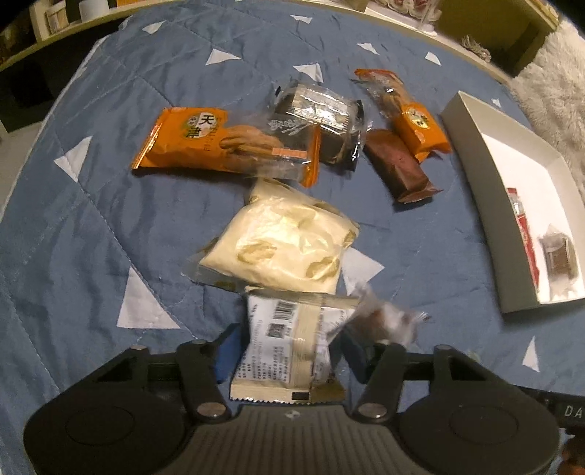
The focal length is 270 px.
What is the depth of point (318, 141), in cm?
17.3
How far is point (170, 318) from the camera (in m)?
0.145
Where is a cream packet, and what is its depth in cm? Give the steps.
Position in the image: (282, 245)
Endpoints: (227, 227), (340, 272)
Size in pixels = sqrt((340 - 227)^2 + (272 - 227)^2) = 122 px
True size: about 7.3 cm
Distance = focal length * true size / size in pixels = 270 * 7.3 / 122 = 16.2 cm
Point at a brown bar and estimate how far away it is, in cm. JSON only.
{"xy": [399, 164], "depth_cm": 21.8}
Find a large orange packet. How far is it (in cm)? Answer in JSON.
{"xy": [205, 143], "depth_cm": 15.9}
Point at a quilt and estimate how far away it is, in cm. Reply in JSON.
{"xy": [91, 238], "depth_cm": 14.4}
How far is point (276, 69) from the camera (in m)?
0.235
